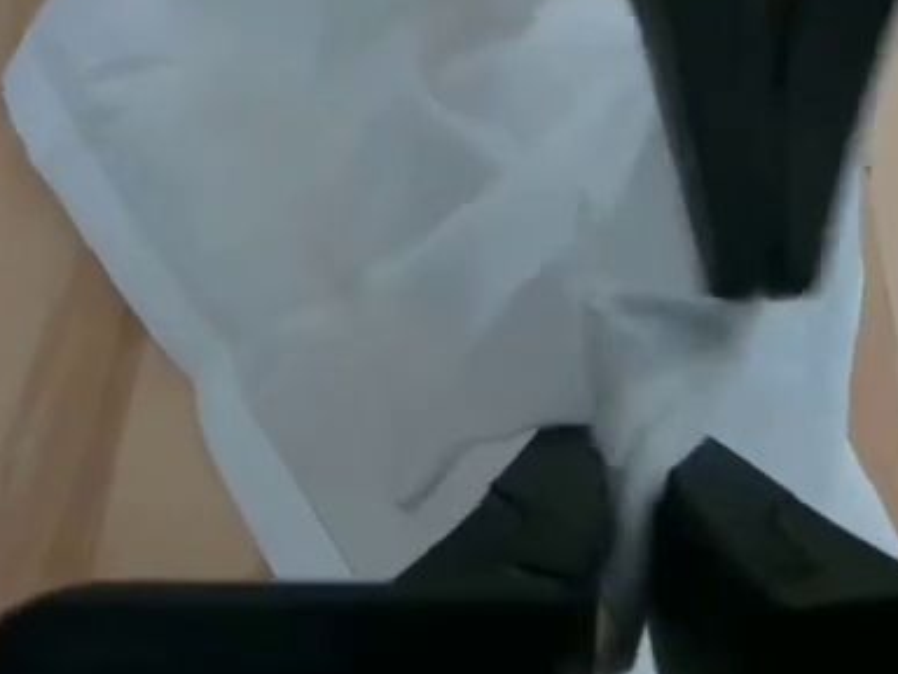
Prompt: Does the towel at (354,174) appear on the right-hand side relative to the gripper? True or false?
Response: false

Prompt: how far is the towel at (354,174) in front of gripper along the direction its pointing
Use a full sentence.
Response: Counting only the direction the gripper points, the towel at (354,174) is ahead of the jaw tips by 4.4 inches.

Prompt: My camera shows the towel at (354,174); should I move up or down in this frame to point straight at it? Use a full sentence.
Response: To be aimed dead at the towel at (354,174), I should move in my camera view up.

